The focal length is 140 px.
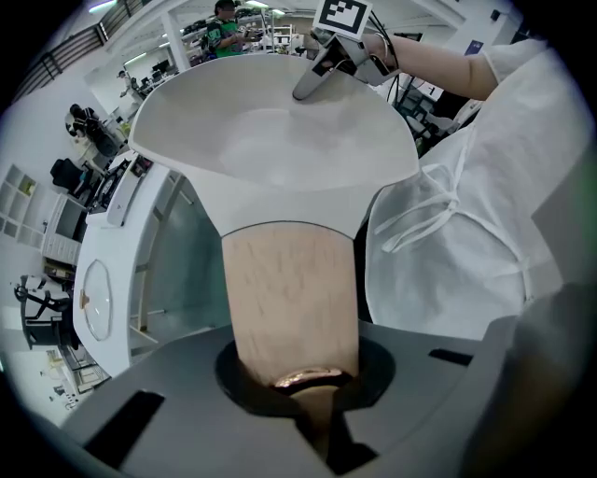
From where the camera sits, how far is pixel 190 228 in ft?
3.425

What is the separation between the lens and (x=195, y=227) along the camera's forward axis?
3.444 ft

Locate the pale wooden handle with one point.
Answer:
(291, 299)

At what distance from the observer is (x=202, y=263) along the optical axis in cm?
95.7

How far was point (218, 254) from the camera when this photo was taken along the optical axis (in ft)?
3.254
